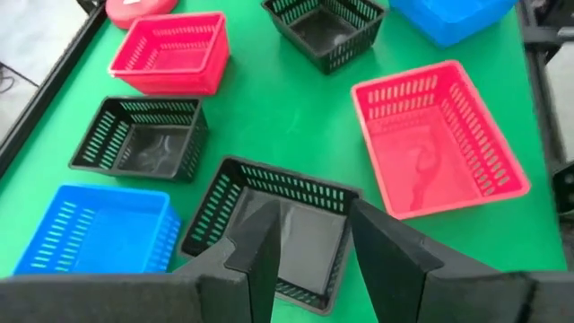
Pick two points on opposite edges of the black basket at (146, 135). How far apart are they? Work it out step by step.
True size: about 15.2 cm
Opposite edges: (87, 131), (204, 140)
Apparent size = sqrt((204 - 87)^2 + (140 - 131)^2) = 117 px
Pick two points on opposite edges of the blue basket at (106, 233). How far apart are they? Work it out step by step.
True size: about 15.2 cm
Opposite edges: (36, 229), (178, 228)
Apparent size = sqrt((178 - 36)^2 + (229 - 228)^2) = 142 px
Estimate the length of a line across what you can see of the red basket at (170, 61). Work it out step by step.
True size: about 15.7 cm
Opposite edges: (117, 53), (229, 53)
Apparent size = 229 - 117 = 112 px
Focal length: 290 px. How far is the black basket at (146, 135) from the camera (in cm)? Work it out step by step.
Distance = focal length * true size / apparent size = 290 * 15.2 / 117 = 37.7 cm
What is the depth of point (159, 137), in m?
0.406
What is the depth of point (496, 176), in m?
0.258
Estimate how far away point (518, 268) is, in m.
0.258
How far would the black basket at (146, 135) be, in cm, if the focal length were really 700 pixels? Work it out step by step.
Distance = focal length * true size / apparent size = 700 * 15.2 / 117 = 90.9 cm
